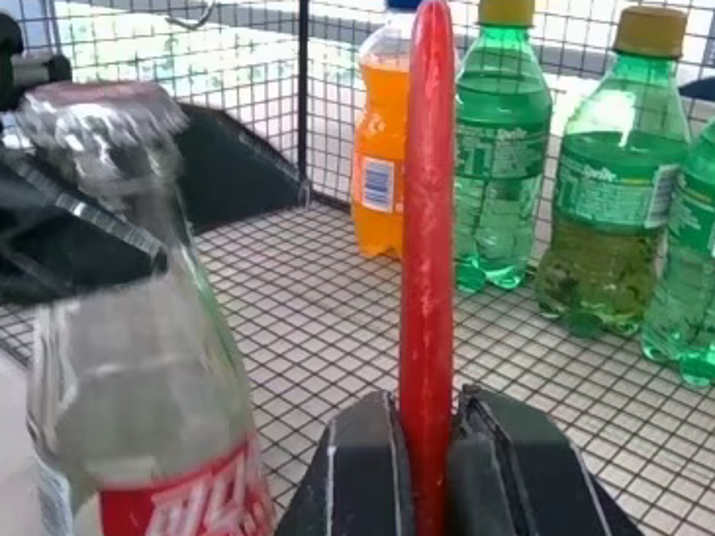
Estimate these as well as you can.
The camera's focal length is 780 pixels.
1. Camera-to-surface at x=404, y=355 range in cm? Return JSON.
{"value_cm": 9}
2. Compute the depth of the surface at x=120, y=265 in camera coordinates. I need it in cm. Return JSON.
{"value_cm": 14}
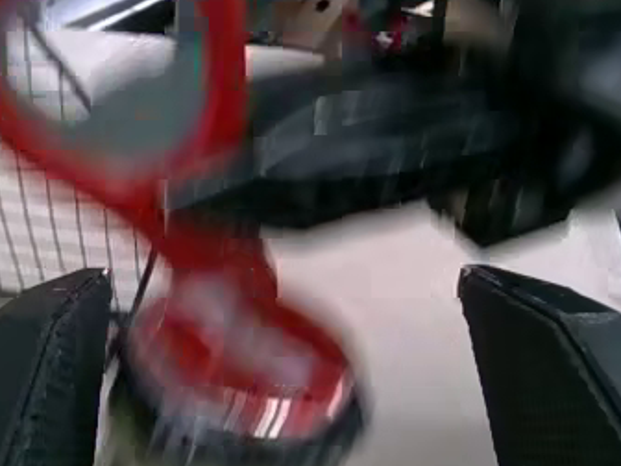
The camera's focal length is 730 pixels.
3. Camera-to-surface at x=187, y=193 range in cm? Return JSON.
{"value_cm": 12}
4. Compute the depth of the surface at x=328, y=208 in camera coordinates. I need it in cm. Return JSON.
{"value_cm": 12}
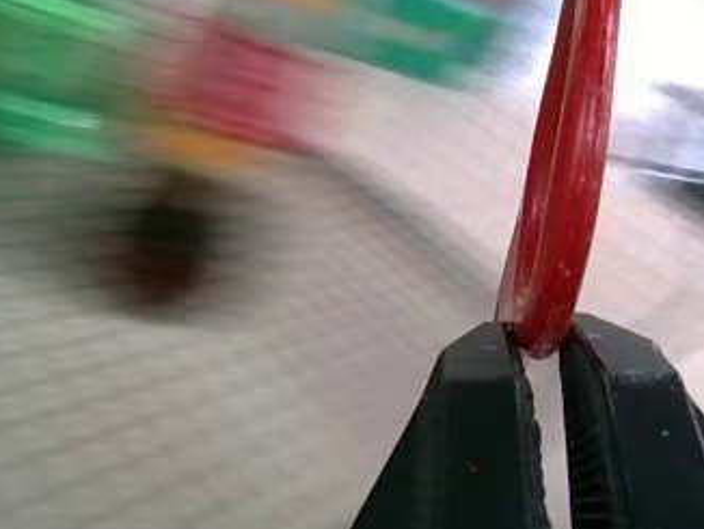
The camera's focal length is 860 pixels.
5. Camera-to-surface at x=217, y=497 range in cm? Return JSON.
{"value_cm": 24}
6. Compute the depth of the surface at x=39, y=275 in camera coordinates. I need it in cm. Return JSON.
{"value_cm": 29}
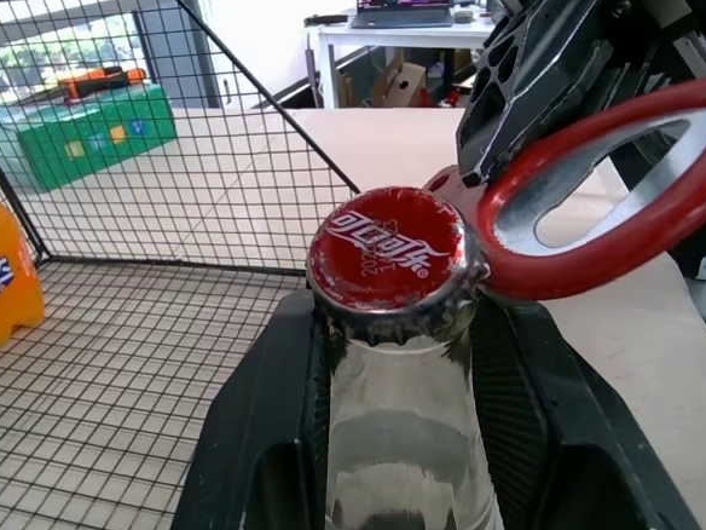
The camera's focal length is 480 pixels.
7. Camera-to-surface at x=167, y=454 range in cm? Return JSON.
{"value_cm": 24}
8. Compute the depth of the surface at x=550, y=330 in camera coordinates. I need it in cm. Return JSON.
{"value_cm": 7}
